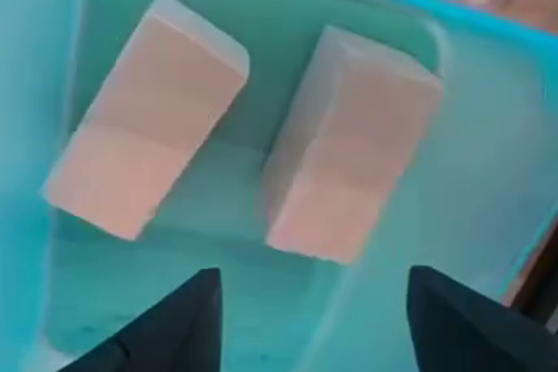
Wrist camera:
[request] How far do the arm's fingertips sit from the plain tan block at pixel <174, 82>? Report lengths in meters. Roughly is fine.
[reply] 0.06m
